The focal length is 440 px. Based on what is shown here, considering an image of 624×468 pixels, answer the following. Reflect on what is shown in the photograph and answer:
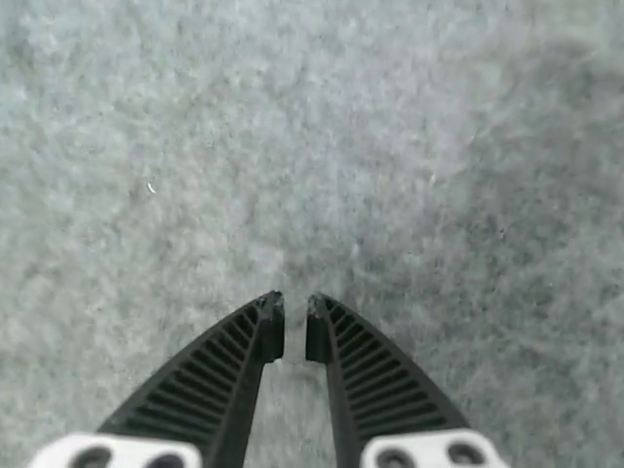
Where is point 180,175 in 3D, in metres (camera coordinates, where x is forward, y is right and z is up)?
(0.148, -0.048, 0.020)

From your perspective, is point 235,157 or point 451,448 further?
point 235,157

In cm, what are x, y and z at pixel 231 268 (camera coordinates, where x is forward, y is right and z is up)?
(14.3, -2.9, -1.1)

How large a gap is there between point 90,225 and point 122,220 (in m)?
0.011

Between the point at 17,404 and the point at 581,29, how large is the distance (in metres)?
0.222

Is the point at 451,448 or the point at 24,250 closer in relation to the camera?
the point at 451,448

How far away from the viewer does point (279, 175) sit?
14.6 centimetres

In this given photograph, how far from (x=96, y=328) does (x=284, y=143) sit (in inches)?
3.37

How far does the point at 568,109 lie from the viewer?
143 millimetres

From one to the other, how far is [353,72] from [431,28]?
31 mm

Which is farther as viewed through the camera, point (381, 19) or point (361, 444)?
point (381, 19)

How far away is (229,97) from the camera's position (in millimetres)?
151

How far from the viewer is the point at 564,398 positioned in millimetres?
131

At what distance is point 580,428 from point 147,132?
166 mm

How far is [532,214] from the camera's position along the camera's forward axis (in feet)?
0.456

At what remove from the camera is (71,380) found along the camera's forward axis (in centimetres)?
14.0

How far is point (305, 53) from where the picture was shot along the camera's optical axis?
152 mm

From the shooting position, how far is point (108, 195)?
14.9 centimetres

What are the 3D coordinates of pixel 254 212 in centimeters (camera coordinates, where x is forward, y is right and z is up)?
(14.5, -2.2, 0.7)

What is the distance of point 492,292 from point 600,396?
4.2 cm

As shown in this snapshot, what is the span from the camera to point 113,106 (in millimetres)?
153
